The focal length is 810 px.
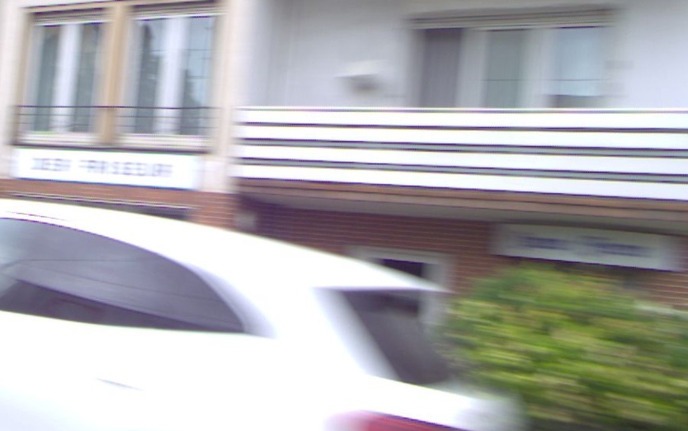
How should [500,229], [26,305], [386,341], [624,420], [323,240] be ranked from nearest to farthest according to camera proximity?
1. [386,341]
2. [26,305]
3. [624,420]
4. [500,229]
5. [323,240]

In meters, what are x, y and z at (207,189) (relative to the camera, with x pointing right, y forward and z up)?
(-1.72, 10.13, 0.31)

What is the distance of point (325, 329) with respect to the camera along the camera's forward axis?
279cm

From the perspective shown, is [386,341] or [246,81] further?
[246,81]

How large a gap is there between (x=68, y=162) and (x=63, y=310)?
815cm

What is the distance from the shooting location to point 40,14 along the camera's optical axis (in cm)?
1128

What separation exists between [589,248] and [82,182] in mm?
6297

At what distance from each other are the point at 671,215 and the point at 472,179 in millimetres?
1856

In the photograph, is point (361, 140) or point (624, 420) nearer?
point (624, 420)

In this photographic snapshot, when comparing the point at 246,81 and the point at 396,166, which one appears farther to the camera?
the point at 246,81

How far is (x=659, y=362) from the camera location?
260 inches

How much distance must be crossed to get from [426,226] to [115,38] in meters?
4.79

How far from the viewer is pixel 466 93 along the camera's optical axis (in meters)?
10.8

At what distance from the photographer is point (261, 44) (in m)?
10.5

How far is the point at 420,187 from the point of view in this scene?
9330 mm

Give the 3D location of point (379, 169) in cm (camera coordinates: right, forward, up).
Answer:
(37, 947, 50)

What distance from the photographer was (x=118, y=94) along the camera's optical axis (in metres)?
10.7

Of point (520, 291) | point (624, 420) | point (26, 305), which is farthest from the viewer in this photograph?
point (520, 291)

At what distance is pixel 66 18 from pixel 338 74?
399 cm

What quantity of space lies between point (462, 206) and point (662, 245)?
81.7 inches

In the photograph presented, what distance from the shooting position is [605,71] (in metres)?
9.95

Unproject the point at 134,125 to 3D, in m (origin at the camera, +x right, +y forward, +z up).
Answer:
(-2.88, 10.95, 1.19)

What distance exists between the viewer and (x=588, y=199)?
8.75 meters
